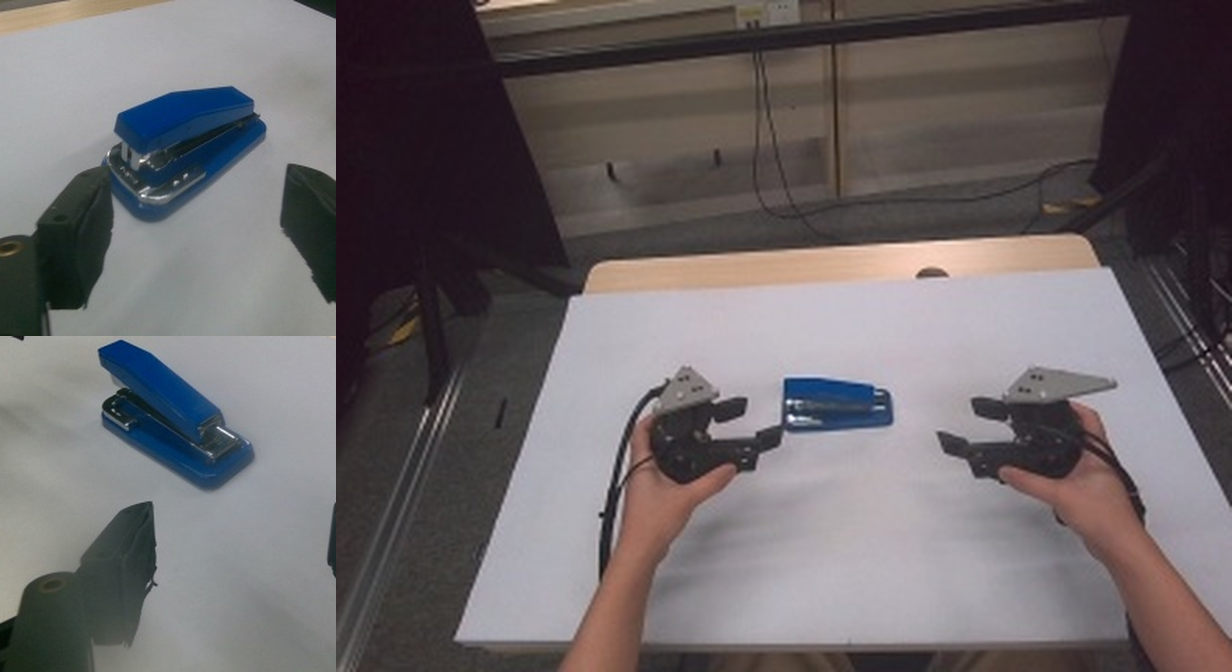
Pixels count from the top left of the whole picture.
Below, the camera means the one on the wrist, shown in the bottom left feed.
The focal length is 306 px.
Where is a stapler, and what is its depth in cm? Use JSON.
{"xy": [174, 413], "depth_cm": 19.3}
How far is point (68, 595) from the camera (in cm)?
6.1
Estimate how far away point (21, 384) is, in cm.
31.8
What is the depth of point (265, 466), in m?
0.209
